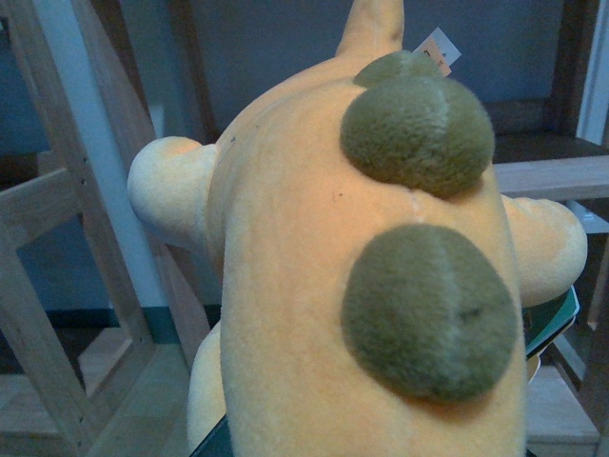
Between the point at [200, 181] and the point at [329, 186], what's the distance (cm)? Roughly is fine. around 8 cm
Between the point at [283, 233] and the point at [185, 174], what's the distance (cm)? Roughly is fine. around 8 cm
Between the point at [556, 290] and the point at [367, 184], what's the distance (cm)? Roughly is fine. around 10 cm
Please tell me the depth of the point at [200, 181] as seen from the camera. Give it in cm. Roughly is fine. around 13 cm
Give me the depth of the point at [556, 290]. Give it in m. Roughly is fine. around 0.12 m
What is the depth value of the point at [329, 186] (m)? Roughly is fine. around 0.06 m
